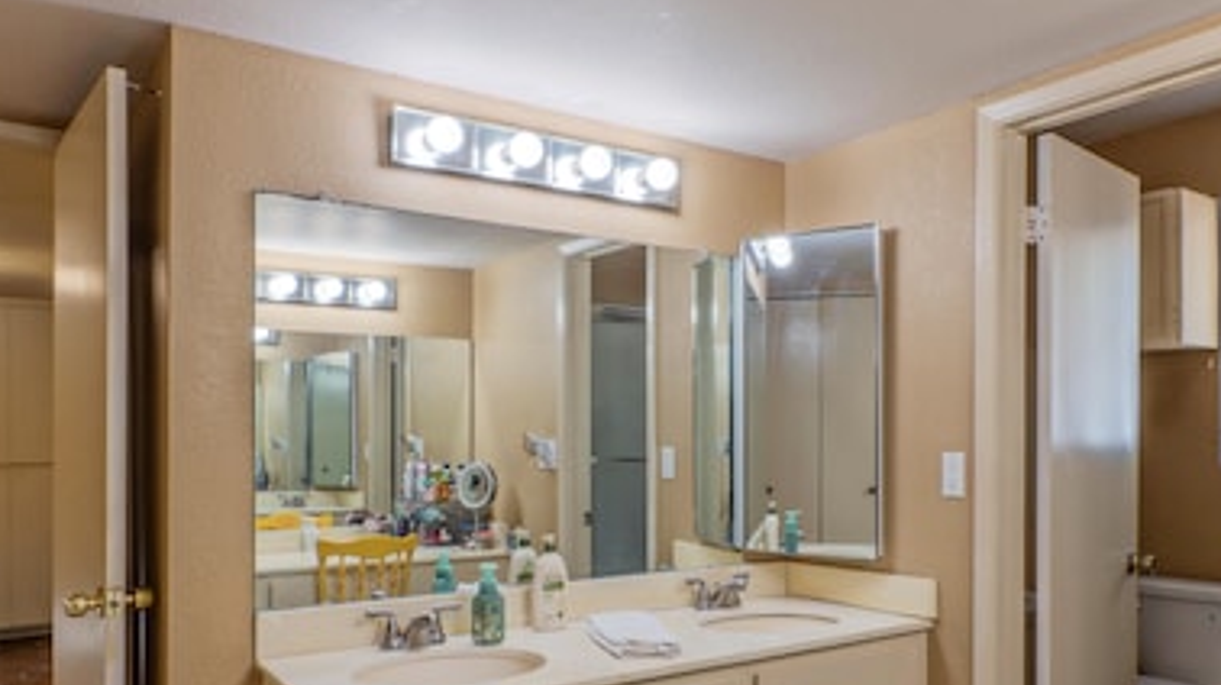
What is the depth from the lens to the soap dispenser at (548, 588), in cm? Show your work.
Opposite edges: (553, 534), (546, 630)
Actual size parallel to the image plane ≈ 25.0 cm
Apparent size = √((553 − 546)² + (630 − 534)²) = 96 px
Focal length ≈ 970 px
Depth = focal length × actual size ÷ apparent size = 970 × 25.0 ÷ 96 = 252.6 cm
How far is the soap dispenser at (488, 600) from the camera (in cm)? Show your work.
Opposite edges: (488, 563), (488, 646)
Actual size parallel to the image plane ≈ 20.1 cm
Apparent size = 646 − 563 = 83 px
Depth = focal length × actual size ÷ apparent size = 970 × 20.1 ÷ 83 = 234.9 cm
